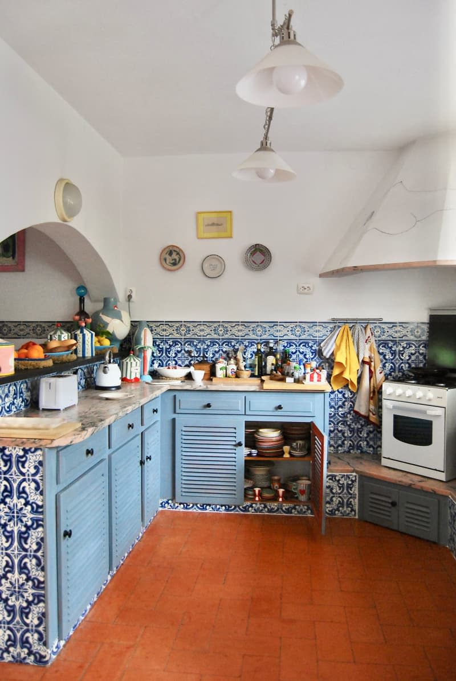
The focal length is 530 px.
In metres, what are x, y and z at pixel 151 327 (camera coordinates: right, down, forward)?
(-0.61, -0.11, 4.28)

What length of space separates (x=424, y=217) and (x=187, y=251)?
1798 millimetres

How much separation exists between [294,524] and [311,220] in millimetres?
2266

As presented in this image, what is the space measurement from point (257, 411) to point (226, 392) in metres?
0.26

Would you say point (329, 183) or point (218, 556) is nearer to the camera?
point (218, 556)

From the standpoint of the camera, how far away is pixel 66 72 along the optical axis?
2771mm

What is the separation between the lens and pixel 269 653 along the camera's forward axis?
2.21 m

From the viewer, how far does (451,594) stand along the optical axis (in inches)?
106

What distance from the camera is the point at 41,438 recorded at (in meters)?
2.06

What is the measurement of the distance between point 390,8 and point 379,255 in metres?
1.53

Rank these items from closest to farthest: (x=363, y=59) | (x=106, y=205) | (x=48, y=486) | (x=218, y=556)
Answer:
(x=48, y=486) < (x=363, y=59) < (x=218, y=556) < (x=106, y=205)

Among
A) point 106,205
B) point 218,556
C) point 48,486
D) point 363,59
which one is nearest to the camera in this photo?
point 48,486

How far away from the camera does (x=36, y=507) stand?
206 cm

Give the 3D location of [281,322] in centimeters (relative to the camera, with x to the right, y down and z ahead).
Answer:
(42, -14, 417)

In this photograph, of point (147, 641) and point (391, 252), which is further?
point (391, 252)

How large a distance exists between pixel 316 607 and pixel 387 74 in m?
2.72

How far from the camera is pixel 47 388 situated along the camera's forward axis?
2.69 meters

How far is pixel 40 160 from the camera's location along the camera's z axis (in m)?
2.83

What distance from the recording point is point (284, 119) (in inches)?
134

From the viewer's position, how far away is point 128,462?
2982 millimetres

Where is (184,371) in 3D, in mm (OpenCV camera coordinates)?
(-329, 234, 3996)

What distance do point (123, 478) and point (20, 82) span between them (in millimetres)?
2095

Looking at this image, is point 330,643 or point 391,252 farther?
point 391,252
